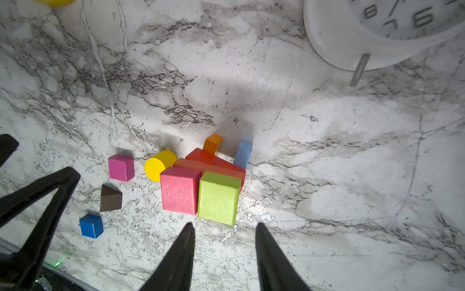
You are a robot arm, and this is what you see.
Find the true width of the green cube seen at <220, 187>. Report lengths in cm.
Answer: The green cube seen at <220, 187> is roughly 3 cm across.
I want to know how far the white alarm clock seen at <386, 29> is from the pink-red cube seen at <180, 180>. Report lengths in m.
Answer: The actual distance between the white alarm clock seen at <386, 29> and the pink-red cube seen at <180, 180> is close to 0.18 m.
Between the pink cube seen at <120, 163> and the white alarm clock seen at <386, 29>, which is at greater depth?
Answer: Between the pink cube seen at <120, 163> and the white alarm clock seen at <386, 29>, the more distant from the lens is the pink cube.
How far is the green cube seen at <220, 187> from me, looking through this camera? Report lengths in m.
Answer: The green cube seen at <220, 187> is at a depth of 0.12 m.
